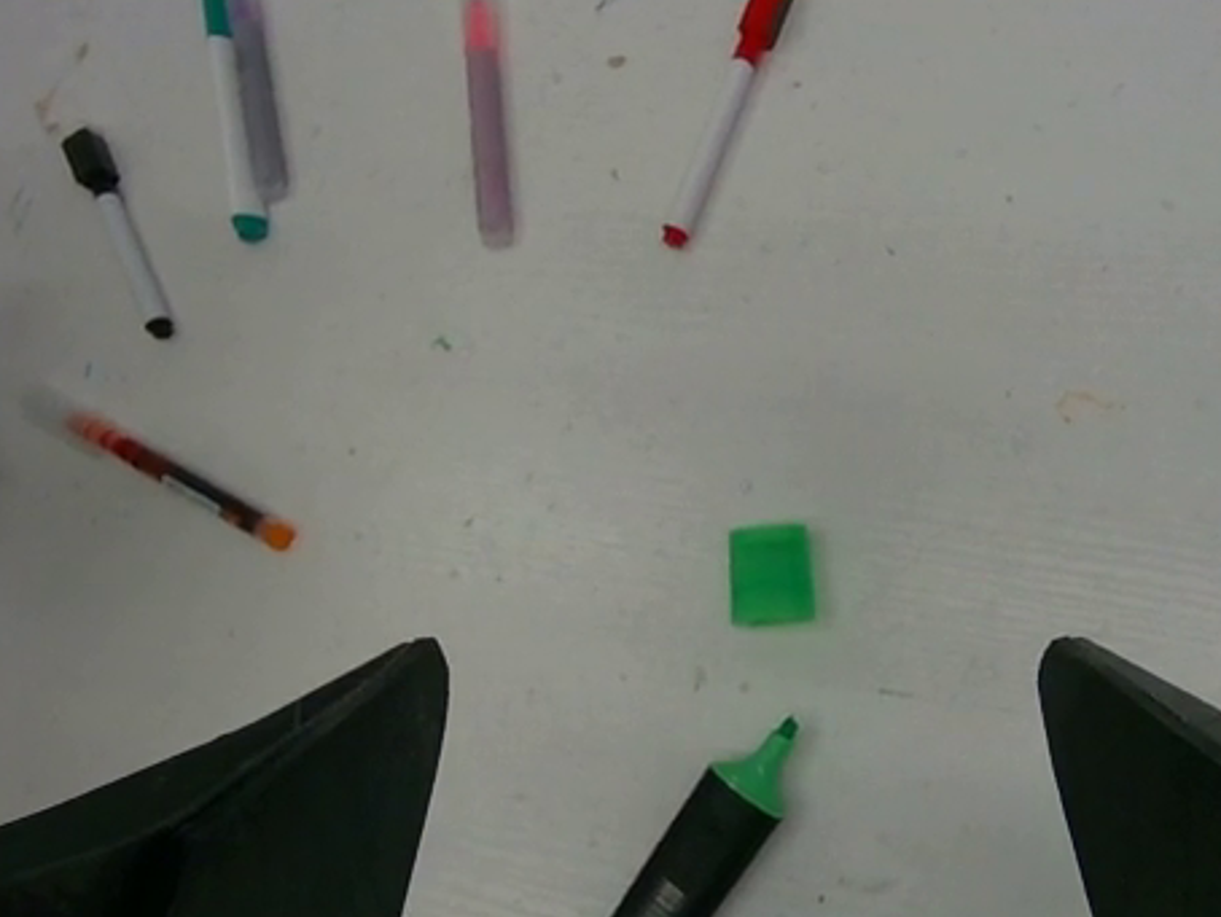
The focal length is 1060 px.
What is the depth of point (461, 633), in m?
0.37
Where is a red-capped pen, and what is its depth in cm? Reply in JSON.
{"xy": [730, 100], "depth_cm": 37.7}
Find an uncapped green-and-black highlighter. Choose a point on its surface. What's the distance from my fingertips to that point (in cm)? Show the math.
Where the fingertips would meet: at (740, 619), depth ≈ 14.9 cm
Uncapped green-and-black highlighter: at (689, 864), depth ≈ 31.9 cm
Ahead = object depth - fingertip depth = 31.9 - 14.9 = 17.0 cm
Right of the fingertips ≈ -1.7 cm
Down from the fingertips ≈ 9.5 cm
Total distance = √(ahead² + right² + down²) = √(17.0² + (-1.7)² + 9.5²) = 19.5 cm
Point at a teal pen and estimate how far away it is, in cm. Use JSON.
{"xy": [227, 100], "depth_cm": 42.5}
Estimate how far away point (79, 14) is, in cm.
46.6
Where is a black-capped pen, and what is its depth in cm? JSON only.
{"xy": [116, 229], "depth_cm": 43.0}
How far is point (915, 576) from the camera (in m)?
0.34
